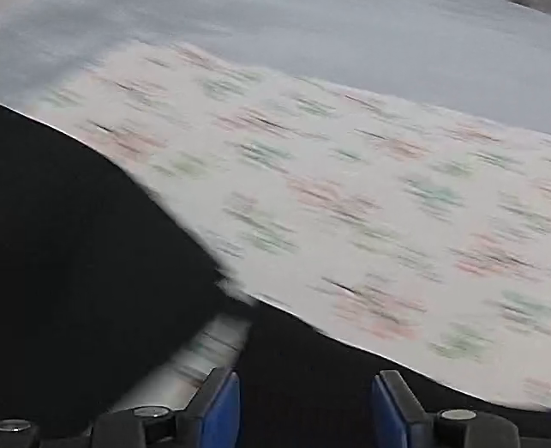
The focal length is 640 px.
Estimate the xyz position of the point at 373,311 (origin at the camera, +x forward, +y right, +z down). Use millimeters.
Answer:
(334, 52, 46)

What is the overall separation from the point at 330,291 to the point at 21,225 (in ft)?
0.539

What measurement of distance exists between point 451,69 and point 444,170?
0.918 ft

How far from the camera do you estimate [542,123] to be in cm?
62.2

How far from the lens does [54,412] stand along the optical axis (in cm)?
22.2

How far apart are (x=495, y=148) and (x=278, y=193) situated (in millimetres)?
229

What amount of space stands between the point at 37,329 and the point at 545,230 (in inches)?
13.71

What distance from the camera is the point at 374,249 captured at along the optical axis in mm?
379

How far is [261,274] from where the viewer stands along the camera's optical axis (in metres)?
0.343

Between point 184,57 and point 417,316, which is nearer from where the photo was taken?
point 417,316

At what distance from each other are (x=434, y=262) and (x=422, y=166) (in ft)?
0.385

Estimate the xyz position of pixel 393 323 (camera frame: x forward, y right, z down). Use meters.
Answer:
(0.329, 0.062, 0.052)

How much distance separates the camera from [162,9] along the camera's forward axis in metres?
0.705

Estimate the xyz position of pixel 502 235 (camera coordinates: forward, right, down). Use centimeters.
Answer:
(41.6, 15.4, 0.7)

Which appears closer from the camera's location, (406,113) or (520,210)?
(520,210)

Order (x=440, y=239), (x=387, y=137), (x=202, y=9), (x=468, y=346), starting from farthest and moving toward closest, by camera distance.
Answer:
(x=202, y=9), (x=387, y=137), (x=440, y=239), (x=468, y=346)

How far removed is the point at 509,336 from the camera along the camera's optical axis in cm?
33.6

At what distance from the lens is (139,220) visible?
1.046 feet

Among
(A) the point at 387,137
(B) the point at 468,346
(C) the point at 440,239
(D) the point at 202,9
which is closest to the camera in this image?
(B) the point at 468,346

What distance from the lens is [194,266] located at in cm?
31.7

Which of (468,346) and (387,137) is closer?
(468,346)

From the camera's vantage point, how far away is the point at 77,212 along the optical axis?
0.979ft

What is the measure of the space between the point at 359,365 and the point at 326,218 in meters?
0.135
